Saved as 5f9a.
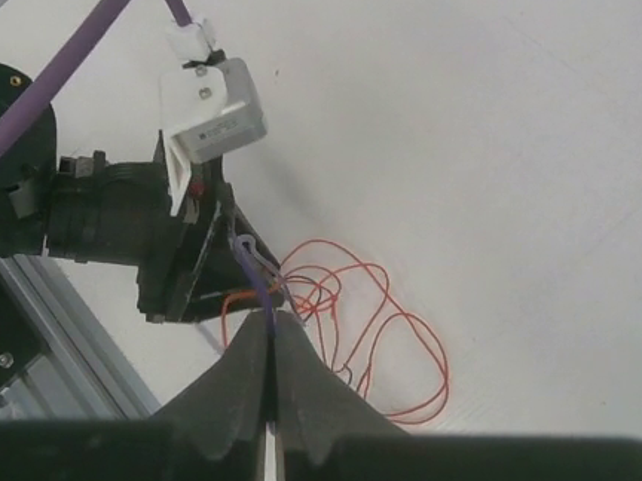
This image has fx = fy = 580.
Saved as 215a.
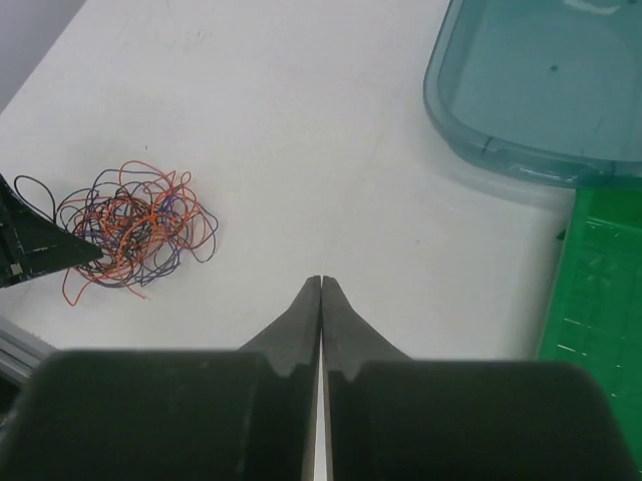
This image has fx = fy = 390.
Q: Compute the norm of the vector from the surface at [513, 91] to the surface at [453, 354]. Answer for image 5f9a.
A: approx 229mm
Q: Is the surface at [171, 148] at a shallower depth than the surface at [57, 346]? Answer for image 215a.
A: nope
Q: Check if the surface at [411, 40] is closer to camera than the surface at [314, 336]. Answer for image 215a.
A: nope
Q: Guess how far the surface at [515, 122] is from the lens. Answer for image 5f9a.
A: The surface at [515, 122] sits about 502mm away.
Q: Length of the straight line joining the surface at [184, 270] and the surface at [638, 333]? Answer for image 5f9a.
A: Best guess: 339mm.
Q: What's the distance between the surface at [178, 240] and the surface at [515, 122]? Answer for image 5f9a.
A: ~324mm
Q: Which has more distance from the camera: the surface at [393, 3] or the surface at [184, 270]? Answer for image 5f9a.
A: The surface at [393, 3] is the more distant one.
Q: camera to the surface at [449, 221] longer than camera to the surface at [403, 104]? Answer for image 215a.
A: nope
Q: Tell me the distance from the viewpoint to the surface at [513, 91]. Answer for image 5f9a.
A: I'd say 510mm.
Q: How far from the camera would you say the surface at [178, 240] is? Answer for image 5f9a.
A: Somewhere near 303mm.
